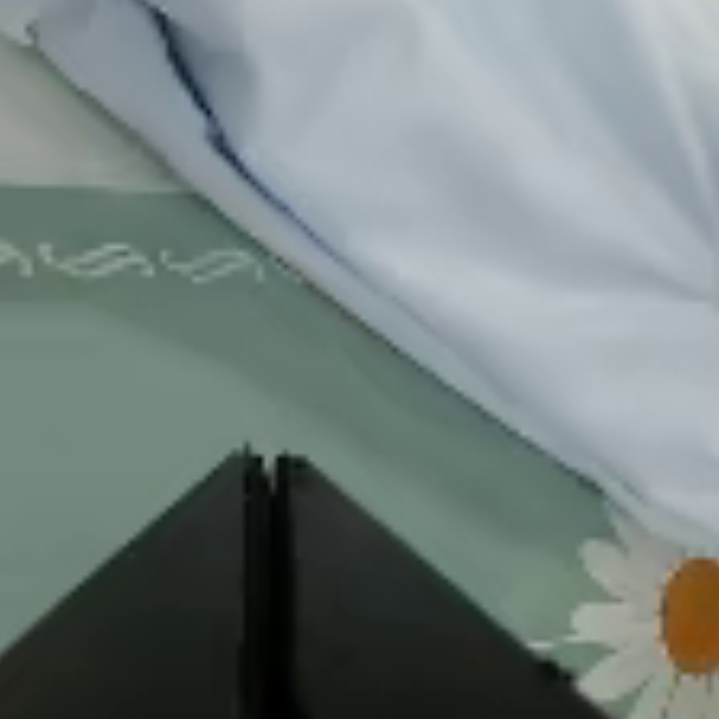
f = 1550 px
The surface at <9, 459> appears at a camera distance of 365 mm.
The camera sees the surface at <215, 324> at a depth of 402 mm.
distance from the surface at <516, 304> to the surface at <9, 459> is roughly 152 mm
